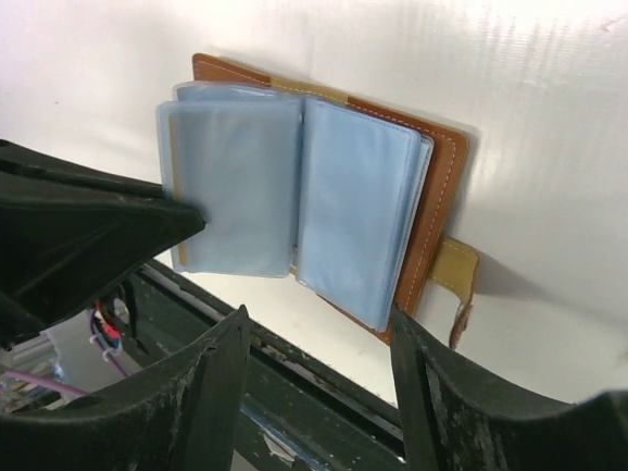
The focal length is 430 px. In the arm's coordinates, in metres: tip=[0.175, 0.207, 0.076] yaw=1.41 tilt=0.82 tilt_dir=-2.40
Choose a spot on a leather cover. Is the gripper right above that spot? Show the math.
Leather cover: at (450, 144)
Where the gripper would land: (400, 271)
Gap right in the image ≈ 0.017 m
Gap up in the image ≈ 0.054 m
Image right, in the arm's axes = (cos(yaw), sin(yaw)) = (cos(1.41), sin(1.41)) = (0.160, 0.987)
Image up, in the arm's axes = (-sin(yaw), cos(yaw)) = (-0.987, 0.160)
Move = gap right · image right + gap up · image up = 0.017 · (0.160, 0.987) + 0.054 · (-0.987, 0.160) = (-0.051, 0.025) m
New position = tip + move = (0.175, 0.207) + (-0.051, 0.025) = (0.124, 0.232) m
Length of the move = √((-0.051)² + 0.025²) = 0.057 m
Lined up (within 0.02 m)? 0.057 ≥ 0.02, so no
